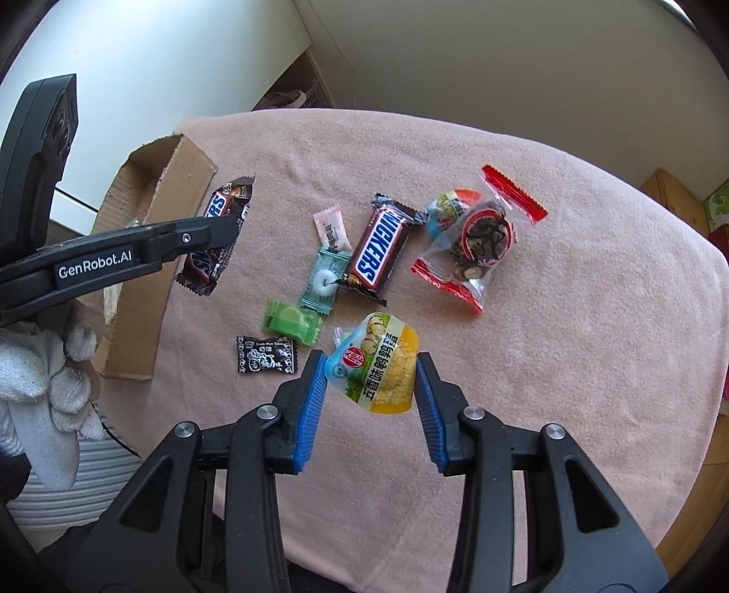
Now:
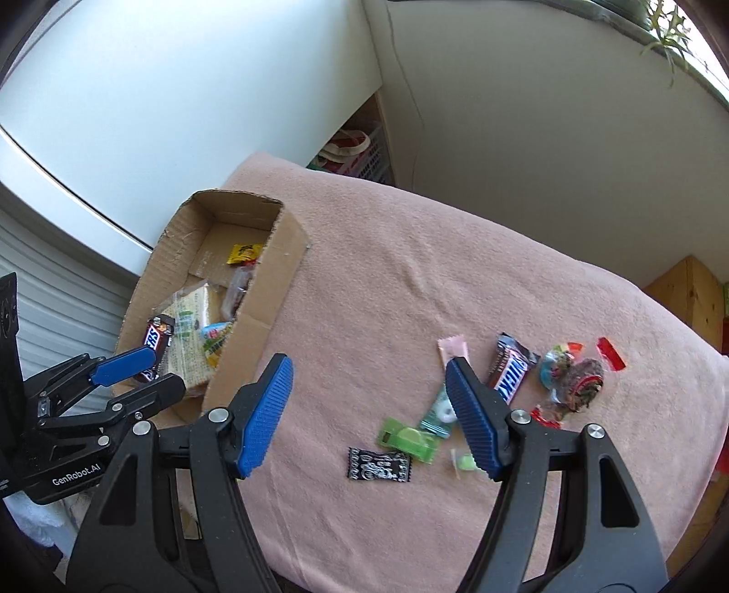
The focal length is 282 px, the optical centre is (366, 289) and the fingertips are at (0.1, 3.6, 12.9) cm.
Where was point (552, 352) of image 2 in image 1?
[437, 203]
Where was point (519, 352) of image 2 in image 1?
[397, 209]
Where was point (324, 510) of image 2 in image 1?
[225, 416]
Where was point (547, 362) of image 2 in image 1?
[433, 215]
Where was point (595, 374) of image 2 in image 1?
[489, 209]
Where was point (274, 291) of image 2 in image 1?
[179, 206]
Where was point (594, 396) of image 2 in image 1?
[503, 245]
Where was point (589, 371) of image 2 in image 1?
[481, 209]
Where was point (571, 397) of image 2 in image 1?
[463, 242]
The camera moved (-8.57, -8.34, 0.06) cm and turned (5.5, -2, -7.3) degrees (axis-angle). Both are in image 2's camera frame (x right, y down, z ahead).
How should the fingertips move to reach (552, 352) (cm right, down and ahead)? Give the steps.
In image 1: (437, 203)
Lens distortion: too large to triangulate
Estimated depth ≈ 18.0 cm
Right of the camera ≈ 14.5 cm
Down from the camera ≈ 5.0 cm
Offset = (right, down, depth) − fingertips = (14.5, 5.0, 18.0) − (0.1, 3.6, 12.9) = (14.4, 1.4, 5.1) cm
Between the fingers? no
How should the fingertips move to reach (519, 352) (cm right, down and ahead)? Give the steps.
In image 1: (397, 209)
Lens distortion: too large to triangulate
Estimated depth ≈ 19.5 cm
Right of the camera ≈ 12.1 cm
Down from the camera ≈ 5.0 cm
Offset = (right, down, depth) − fingertips = (12.1, 5.0, 19.5) − (0.1, 3.6, 12.9) = (12.0, 1.4, 6.6) cm
Between the fingers? no
